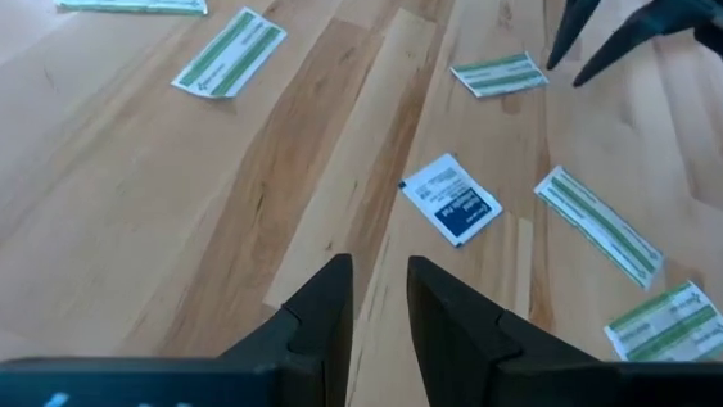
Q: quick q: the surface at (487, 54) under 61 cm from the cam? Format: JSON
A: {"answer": true}
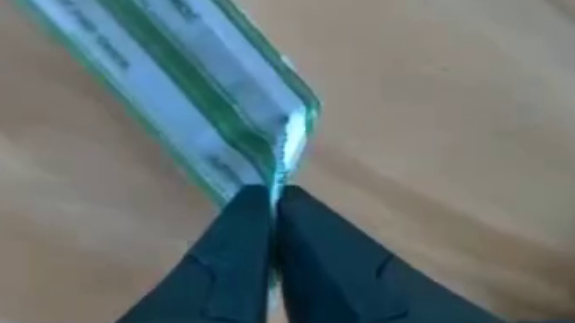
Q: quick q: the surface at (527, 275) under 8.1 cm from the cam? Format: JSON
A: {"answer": false}
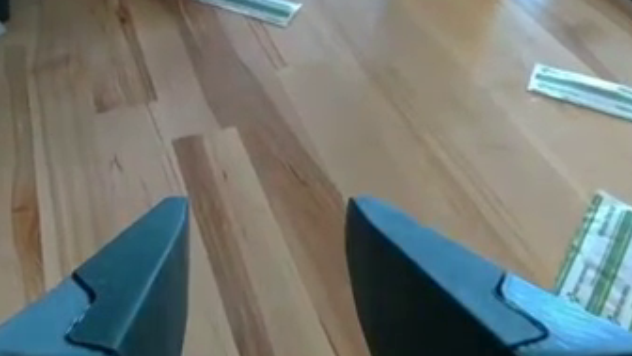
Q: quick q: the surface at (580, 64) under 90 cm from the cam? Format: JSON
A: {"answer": true}
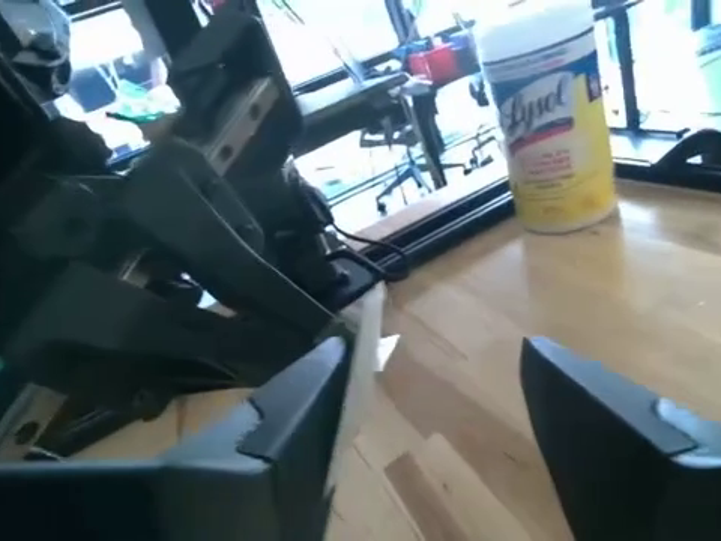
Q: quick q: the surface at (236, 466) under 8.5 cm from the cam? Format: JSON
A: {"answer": true}
